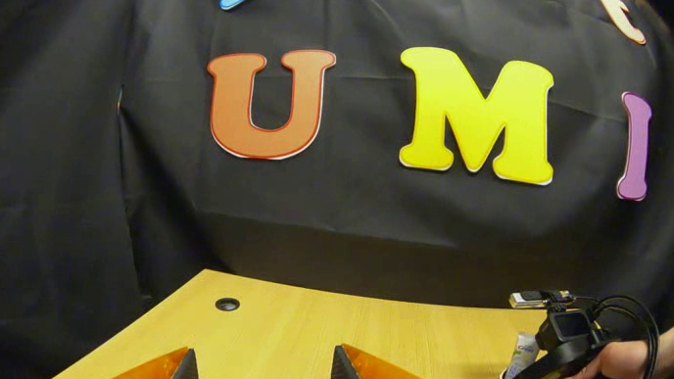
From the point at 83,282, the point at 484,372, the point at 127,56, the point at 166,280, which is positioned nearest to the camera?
the point at 484,372

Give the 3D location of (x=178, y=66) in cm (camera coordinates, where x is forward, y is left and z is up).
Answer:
(65.0, 36.7, 36.2)

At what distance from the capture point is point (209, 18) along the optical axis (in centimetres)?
66.3

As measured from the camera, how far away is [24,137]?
398mm

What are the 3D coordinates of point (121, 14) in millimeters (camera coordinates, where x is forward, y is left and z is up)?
(561, 517, 563)

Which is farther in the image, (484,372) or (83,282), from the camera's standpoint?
(83,282)

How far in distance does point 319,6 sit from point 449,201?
1.875 ft

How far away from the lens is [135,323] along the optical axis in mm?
417

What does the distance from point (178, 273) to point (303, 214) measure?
0.396m

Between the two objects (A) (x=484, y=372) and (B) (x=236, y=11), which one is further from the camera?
(B) (x=236, y=11)

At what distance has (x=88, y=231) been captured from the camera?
1.836 feet

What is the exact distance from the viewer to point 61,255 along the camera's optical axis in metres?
0.487

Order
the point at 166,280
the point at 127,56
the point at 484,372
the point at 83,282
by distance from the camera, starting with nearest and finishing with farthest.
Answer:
the point at 484,372 < the point at 83,282 < the point at 127,56 < the point at 166,280

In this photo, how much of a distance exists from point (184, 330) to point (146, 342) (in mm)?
76

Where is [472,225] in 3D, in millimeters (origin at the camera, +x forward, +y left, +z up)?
(616, -290, -77)

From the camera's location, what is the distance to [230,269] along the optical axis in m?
0.703

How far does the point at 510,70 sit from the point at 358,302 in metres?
0.669

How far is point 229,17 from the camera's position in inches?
25.81

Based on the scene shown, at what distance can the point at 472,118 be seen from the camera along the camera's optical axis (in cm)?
59.8

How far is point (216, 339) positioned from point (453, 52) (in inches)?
30.91

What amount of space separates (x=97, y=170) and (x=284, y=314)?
0.572 meters

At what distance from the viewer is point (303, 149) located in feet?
2.146
